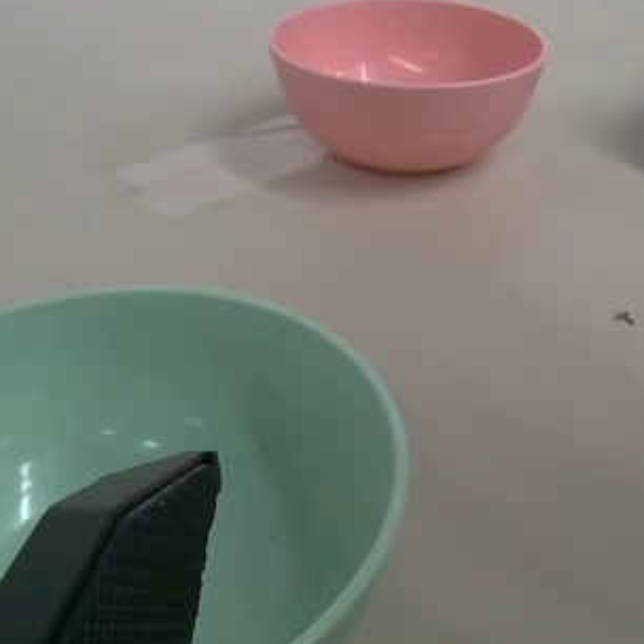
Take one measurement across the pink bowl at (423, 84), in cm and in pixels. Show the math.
Actual size ≈ 11.3 cm
Opposite edges: (282, 84), (537, 84)
Apparent size = 537 - 282 = 255 px
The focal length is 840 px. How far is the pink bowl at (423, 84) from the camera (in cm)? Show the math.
Depth = focal length × actual size / apparent size = 840 × 11.3 / 255 = 37.2 cm
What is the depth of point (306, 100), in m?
0.371
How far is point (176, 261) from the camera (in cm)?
32.9
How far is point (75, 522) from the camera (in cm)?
7.4
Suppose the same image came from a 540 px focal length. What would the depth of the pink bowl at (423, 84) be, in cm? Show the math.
Depth = focal length × actual size / apparent size = 540 × 11.3 / 255 = 23.9 cm
